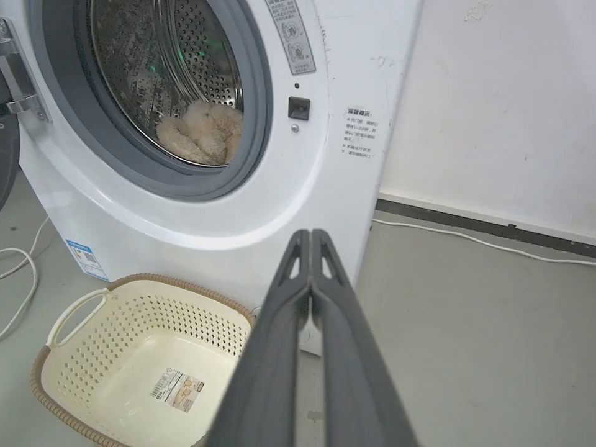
The spot at <527, 154> is at a depth of 0.735 m.
The camera is separated from the spot at <539, 275> by 0.786 m.
Between the spot at <453, 72> and the spot at <65, 156>, the distance is 0.809 m.
Straight-line distance, the spot at <586, 262> to the spot at <539, 275>: 0.165 m.
distance from the spot at <258, 199> to the spot at <172, 98> is roughly 0.341 m
